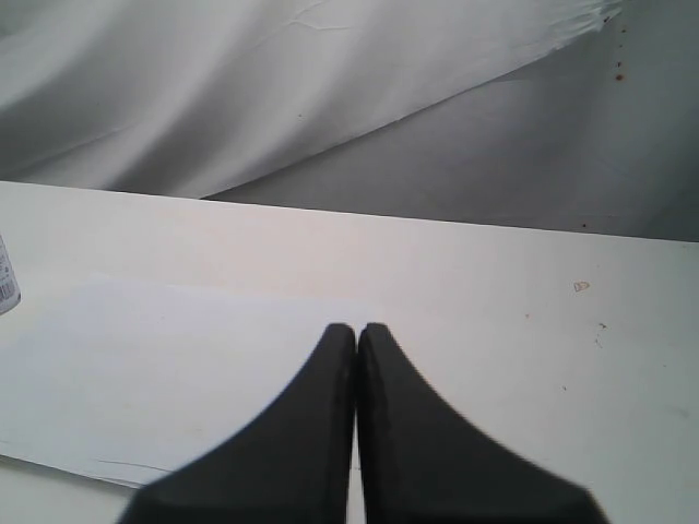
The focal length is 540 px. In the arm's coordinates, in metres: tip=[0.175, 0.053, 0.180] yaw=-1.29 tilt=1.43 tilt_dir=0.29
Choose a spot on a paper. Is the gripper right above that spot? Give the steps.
Paper: pixel (137, 376)
Going straight down, the gripper lands: below the image
Gap right in the image ~ -0.176 m
Gap up in the image ~ 0.242 m
Image right, in the arm's axes = (cos(yaw), sin(yaw)) = (cos(-1.29), sin(-1.29)) = (0.277, -0.961)
Image up, in the arm's axes = (-sin(yaw), cos(yaw)) = (0.961, 0.277)
Move = gap right * image right + gap up * image up = -0.176 * (0.277, -0.961) + 0.242 * (0.961, 0.277) = (0.184, 0.236) m
New position = tip + move = (0.175, 0.053) + (0.184, 0.236) = (0.359, 0.289) m
Distance to move = sqrt(0.184**2 + 0.236**2) = 0.299 m
Lined up (within 0.02 m)? 0.299 >= 0.02, so no
